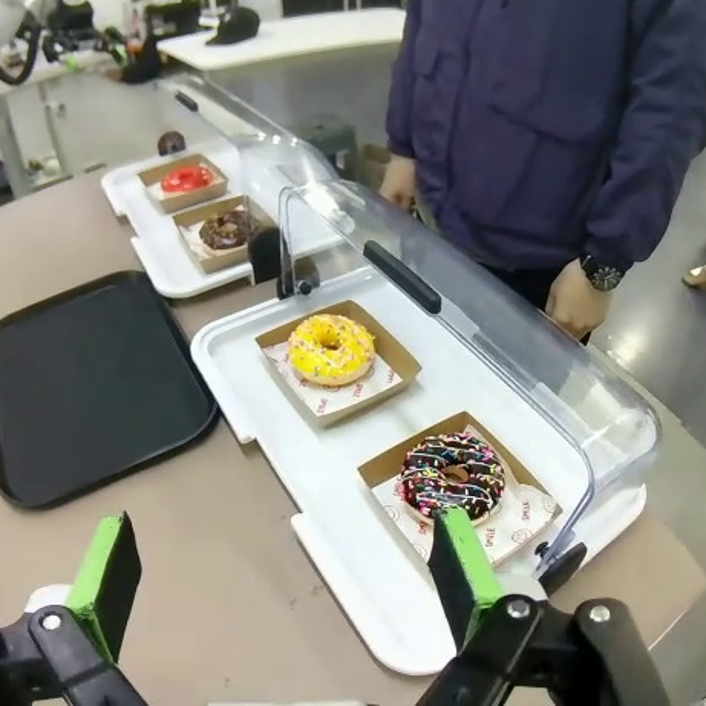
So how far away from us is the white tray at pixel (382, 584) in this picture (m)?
0.421 m
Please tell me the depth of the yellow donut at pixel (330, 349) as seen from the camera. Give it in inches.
23.2 in
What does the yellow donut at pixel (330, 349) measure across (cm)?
9.0 cm
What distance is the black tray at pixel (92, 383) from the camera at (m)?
0.613 m
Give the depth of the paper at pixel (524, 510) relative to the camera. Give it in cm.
44.2 cm
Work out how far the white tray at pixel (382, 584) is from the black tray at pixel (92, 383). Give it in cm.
40.0 cm
